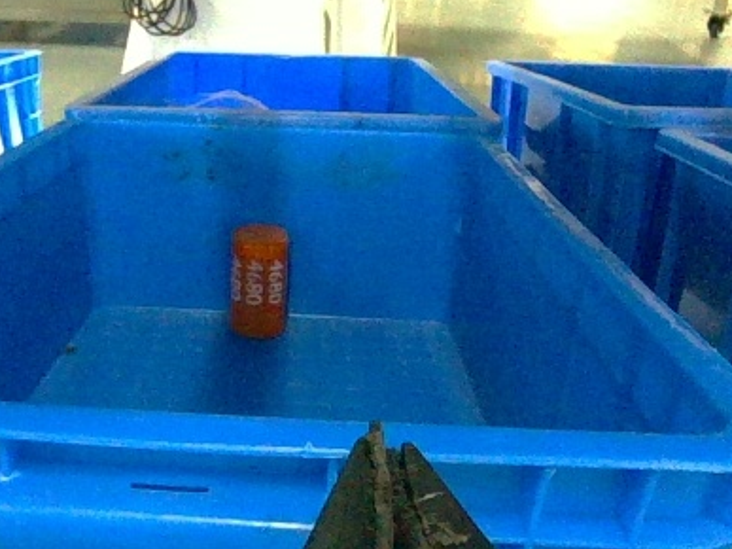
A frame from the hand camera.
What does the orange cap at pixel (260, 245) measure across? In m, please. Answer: Approx. 0.041 m.
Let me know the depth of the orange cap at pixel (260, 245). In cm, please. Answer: Approx. 56.0 cm.
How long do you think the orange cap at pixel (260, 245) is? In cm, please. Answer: Approx. 8.7 cm.
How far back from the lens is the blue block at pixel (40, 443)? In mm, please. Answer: Approx. 196 mm.
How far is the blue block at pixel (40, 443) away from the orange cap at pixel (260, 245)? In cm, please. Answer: Approx. 37.3 cm.
